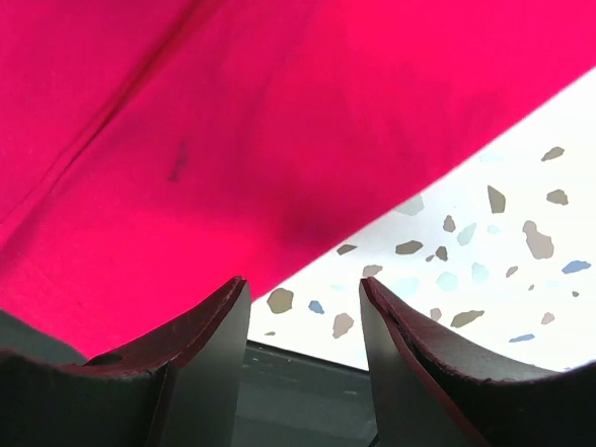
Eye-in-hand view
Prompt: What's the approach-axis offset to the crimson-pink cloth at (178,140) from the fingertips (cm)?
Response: roughly 5.3 centimeters

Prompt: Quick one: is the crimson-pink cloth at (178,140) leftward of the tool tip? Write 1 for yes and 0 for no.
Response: 1

